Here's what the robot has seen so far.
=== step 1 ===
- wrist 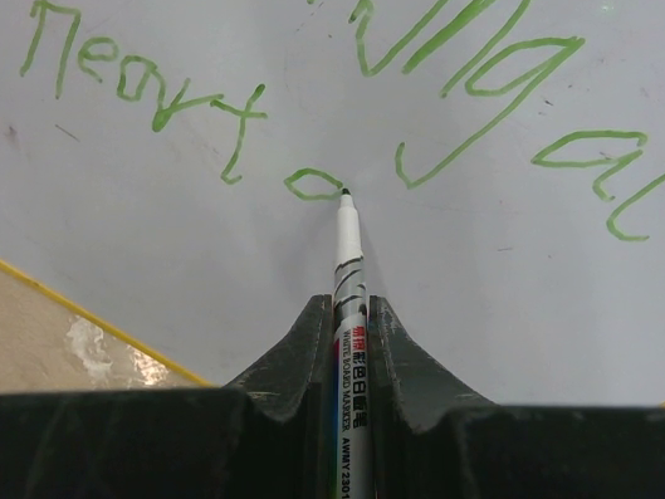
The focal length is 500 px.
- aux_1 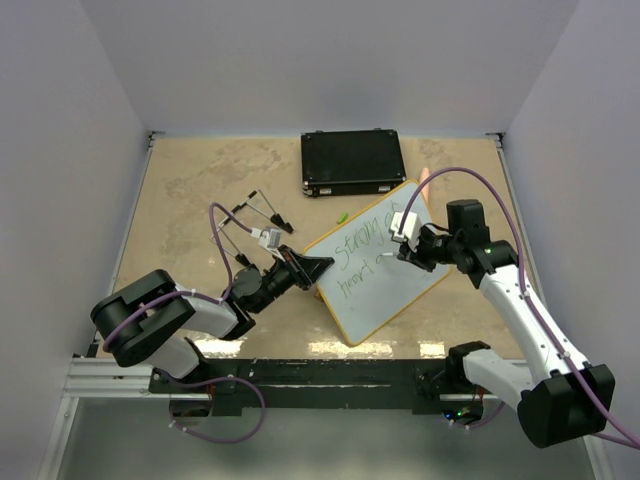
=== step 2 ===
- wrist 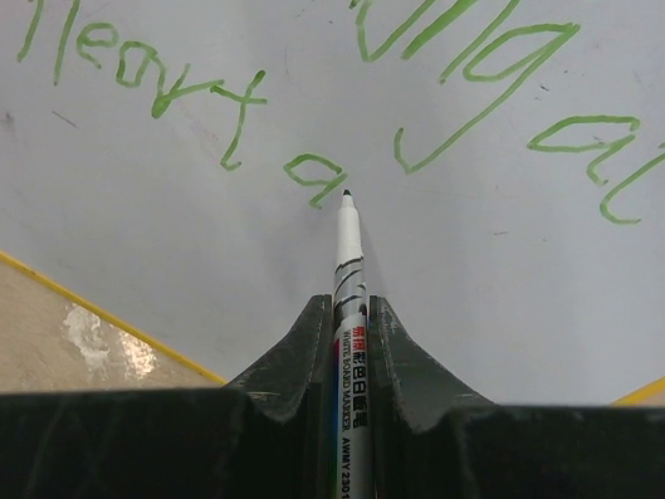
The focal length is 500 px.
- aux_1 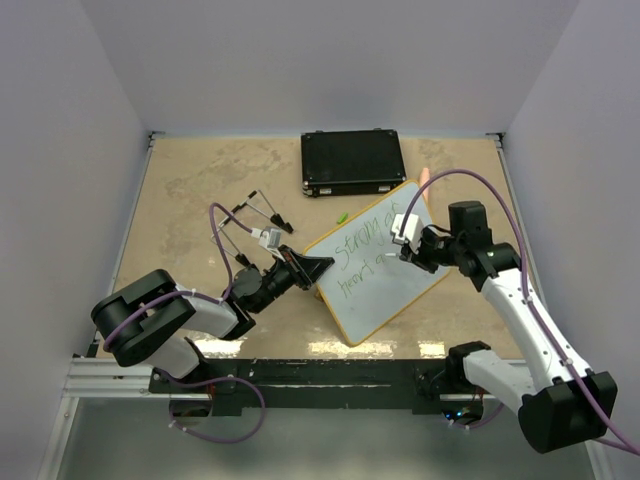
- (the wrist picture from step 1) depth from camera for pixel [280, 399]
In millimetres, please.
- 79 mm
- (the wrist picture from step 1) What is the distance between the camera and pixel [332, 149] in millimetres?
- 171 mm
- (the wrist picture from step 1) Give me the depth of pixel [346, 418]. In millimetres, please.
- 107 mm
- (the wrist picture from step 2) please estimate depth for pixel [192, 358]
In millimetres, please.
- 266 mm
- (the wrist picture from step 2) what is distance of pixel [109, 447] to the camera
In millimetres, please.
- 37 mm
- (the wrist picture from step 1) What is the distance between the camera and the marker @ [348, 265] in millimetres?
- 154 mm
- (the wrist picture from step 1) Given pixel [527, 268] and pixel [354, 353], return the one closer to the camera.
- pixel [354, 353]
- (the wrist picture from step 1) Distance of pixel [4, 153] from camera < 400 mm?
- yes
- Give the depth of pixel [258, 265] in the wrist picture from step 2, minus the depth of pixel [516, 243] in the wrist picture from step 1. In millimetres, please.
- 41 mm
